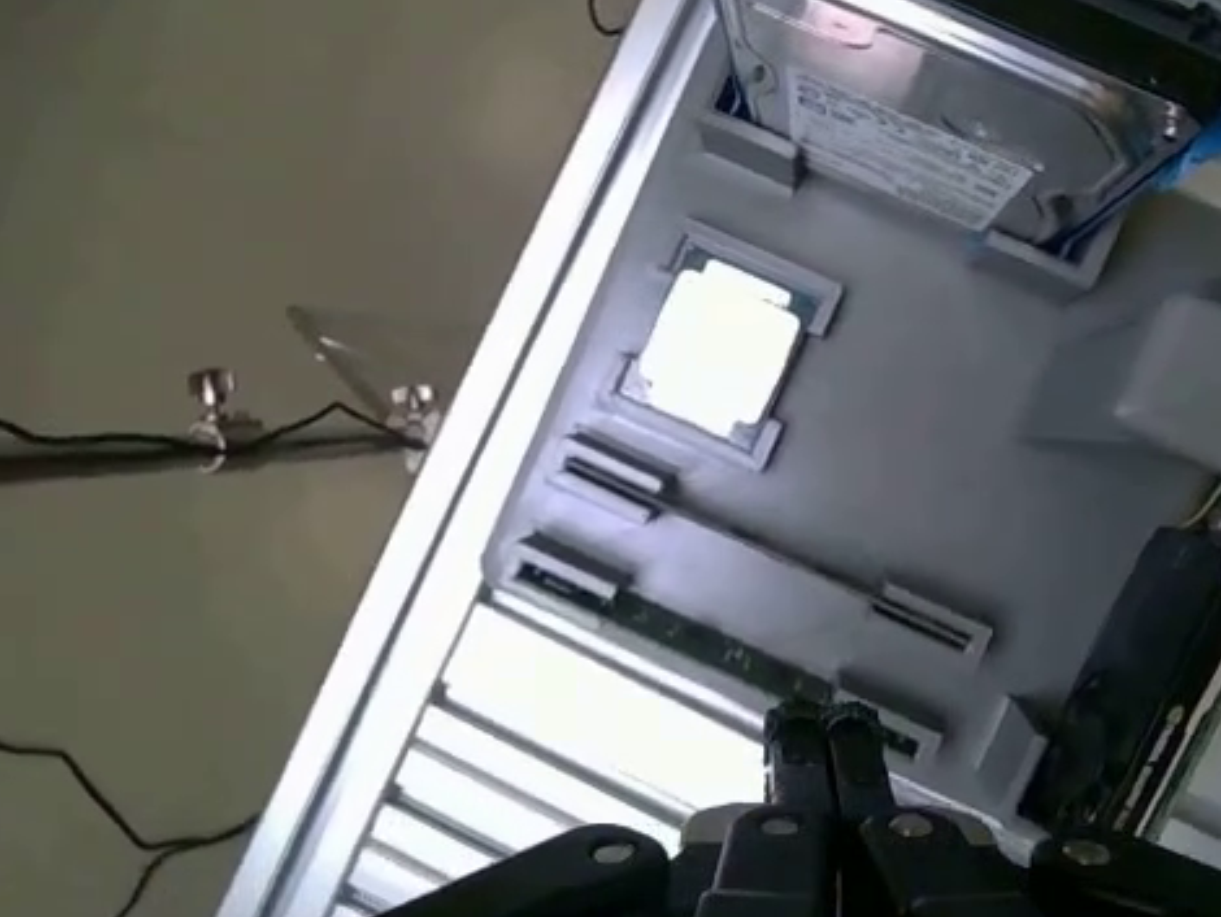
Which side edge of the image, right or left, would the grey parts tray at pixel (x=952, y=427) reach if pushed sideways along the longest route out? left
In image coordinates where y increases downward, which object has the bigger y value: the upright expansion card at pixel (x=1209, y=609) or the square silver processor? the upright expansion card
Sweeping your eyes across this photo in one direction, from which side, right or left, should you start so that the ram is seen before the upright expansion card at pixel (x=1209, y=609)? left
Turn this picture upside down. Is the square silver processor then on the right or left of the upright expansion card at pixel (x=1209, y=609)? right
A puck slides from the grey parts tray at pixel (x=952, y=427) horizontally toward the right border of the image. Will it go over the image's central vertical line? no
